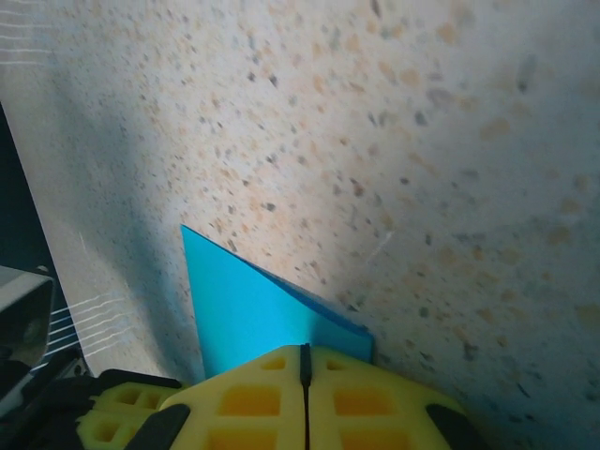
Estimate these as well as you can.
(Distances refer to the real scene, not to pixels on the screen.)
Operator: how far apart the spot at <408, 427> and the spot at <441, 356>
Tell me briefly.
Robot: ~17 millimetres
Operator: What is the depth value of the spot at <105, 123>? Answer in a sentence.
Robot: The spot at <105, 123> sits about 184 millimetres away.
Operator: What's the camera depth reading for the spot at <101, 253>? Tell me briefly.
Robot: Roughly 281 millimetres.
Operator: In the actual world, the spot at <103, 117> is how far from the spot at <101, 253>? Answer in a sentence.
Robot: I get 134 millimetres.
Operator: distance the spot at <105, 123> and the spot at <240, 65>
Tell me briefly.
Robot: Around 127 millimetres.
